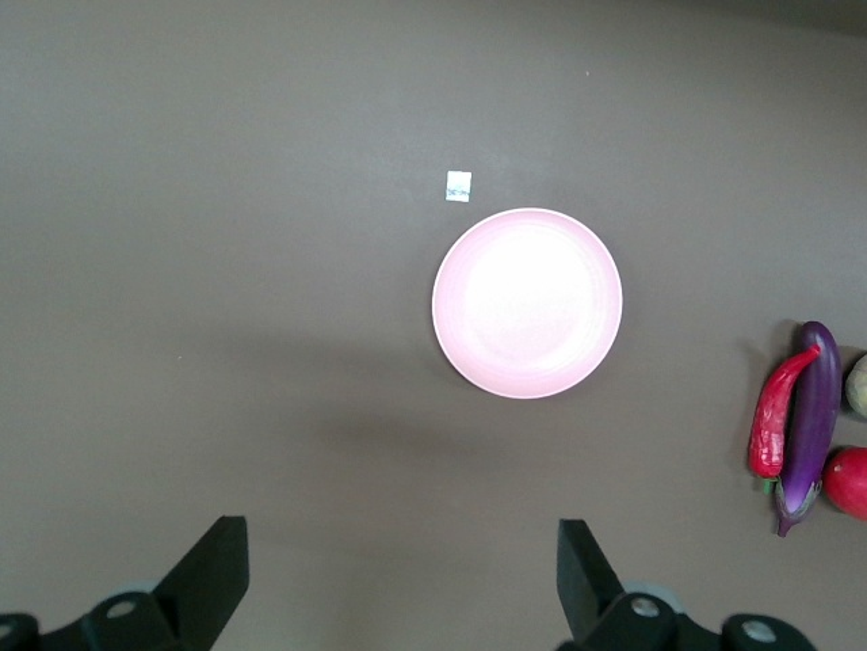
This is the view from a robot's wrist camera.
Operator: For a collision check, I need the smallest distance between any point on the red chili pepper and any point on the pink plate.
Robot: 18.4 cm
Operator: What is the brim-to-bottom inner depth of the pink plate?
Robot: 1.4 cm
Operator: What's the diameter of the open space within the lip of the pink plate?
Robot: 18.2 cm
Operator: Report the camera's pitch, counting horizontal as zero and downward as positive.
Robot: 82°
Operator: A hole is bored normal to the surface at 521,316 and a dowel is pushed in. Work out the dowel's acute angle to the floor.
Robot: 89°
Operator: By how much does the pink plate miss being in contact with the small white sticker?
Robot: 2.7 cm
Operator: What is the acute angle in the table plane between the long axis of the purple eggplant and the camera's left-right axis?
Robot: 88°
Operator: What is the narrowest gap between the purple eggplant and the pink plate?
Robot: 20.1 cm
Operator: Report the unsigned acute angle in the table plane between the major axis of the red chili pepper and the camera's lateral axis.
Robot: 79°
